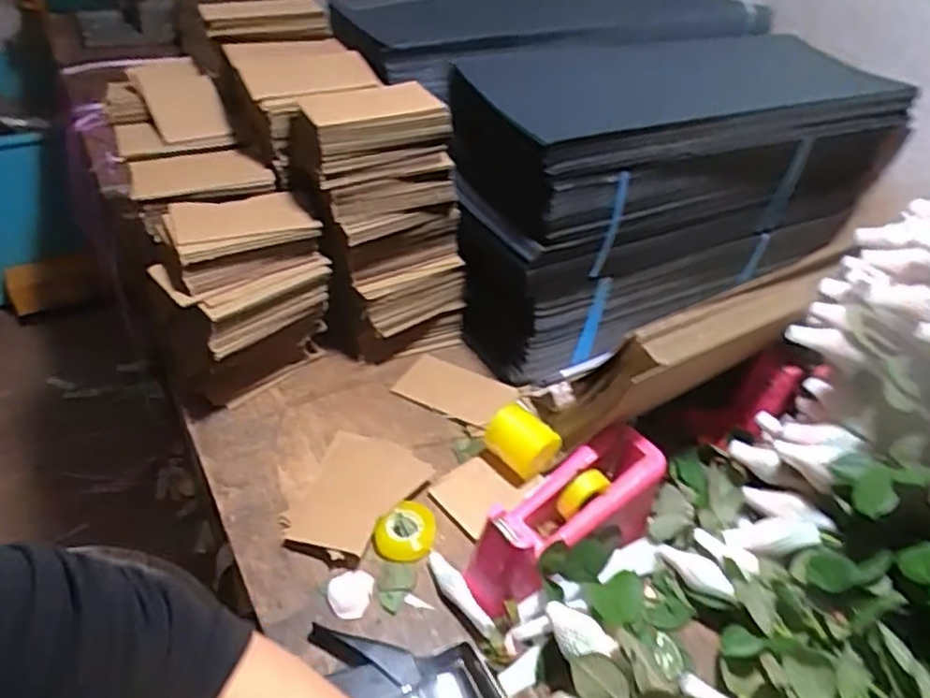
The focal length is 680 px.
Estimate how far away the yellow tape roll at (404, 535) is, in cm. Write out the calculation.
Edge pixels: (372, 532), (436, 531)
Actual span ≈ 6.1 cm
Span in pixels = √((436 − 372)² + (532 − 531)²) = 64 px
Depth = focal length × actual span / span in pixels = 680 × 6.1 / 64 = 64.8 cm
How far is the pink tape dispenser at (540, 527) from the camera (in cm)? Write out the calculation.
Edge pixels: (466, 586), (663, 454)
Actual span ≈ 21.7 cm
Span in pixels = √((663 − 466)² + (586 − 454)²) = 237 px
Depth = focal length × actual span / span in pixels = 680 × 21.7 / 237 = 62.3 cm
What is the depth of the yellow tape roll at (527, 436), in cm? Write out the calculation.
Edge pixels: (494, 414), (550, 465)
Actual span ≈ 7.9 cm
Span in pixels = √((550 − 494)² + (465 − 414)²) = 76 px
Depth = focal length × actual span / span in pixels = 680 × 7.9 / 76 = 70.7 cm
